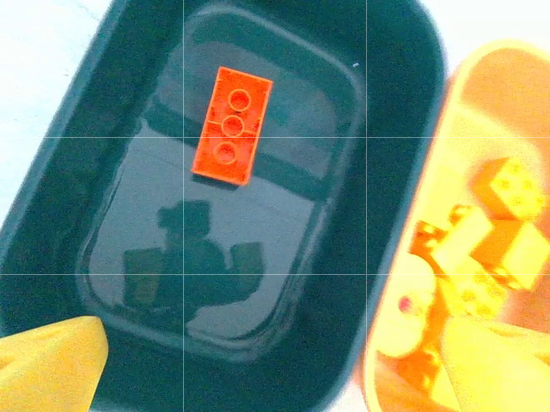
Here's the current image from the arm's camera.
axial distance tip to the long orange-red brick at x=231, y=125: 13.2 centimeters
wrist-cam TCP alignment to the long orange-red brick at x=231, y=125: Left by 2.3 centimeters / up by 2.9 centimeters
